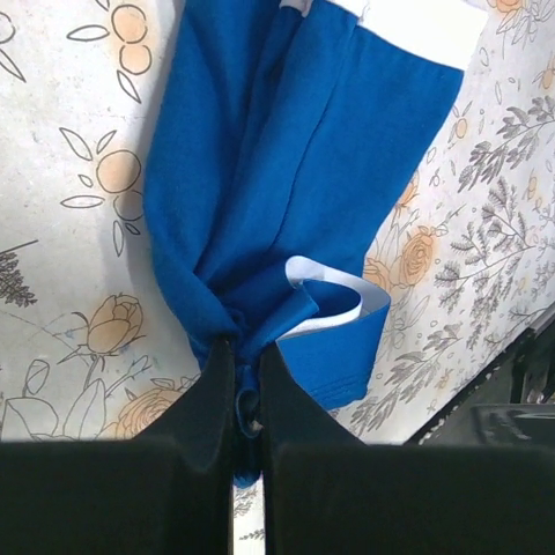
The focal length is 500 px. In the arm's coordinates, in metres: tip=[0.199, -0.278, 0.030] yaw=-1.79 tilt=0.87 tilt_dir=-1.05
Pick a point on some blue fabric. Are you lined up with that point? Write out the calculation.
Blue fabric: at (305, 109)
Where the gripper would land if lowered vertically: (205, 321)
Error right in the picture ≈ 0.024 m
Error up in the picture ≈ 0.067 m
Picture right, in the arm's axes = (cos(yaw), sin(yaw)) = (cos(-1.79), sin(-1.79)) = (-0.217, -0.976)
Picture up, in the arm's axes = (-sin(yaw), cos(yaw)) = (0.976, -0.217)
Move = error right * picture right + error up * picture up = 0.024 * (-0.217, -0.976) + 0.067 * (0.976, -0.217) = (0.060, -0.038) m
New position = tip + move = (0.199, -0.278) + (0.060, -0.038) = (0.259, -0.316) m
Length of the move = sqrt(0.060^2 + (-0.038)^2) = 0.071 m
Lined up (within 0.02 m)? 0.071 >= 0.02, so no
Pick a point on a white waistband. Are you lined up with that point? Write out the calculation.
White waistband: at (431, 28)
Where the gripper would land if lowered vertically: (205, 321)
Error right in the picture ≈ 0.083 m
Error up in the picture ≈ 0.094 m
Picture right, in the arm's axes = (cos(yaw), sin(yaw)) = (cos(-1.79), sin(-1.79)) = (-0.217, -0.976)
Picture up, in the arm's axes = (-sin(yaw), cos(yaw)) = (0.976, -0.217)
Move = error right * picture right + error up * picture up = 0.083 * (-0.217, -0.976) + 0.094 * (0.976, -0.217) = (0.074, -0.101) m
New position = tip + move = (0.199, -0.278) + (0.074, -0.101) = (0.273, -0.379) m
Length of the move = sqrt(0.074^2 + (-0.101)^2) = 0.125 m
Lined up (within 0.02 m)? 0.125 >= 0.02, so no
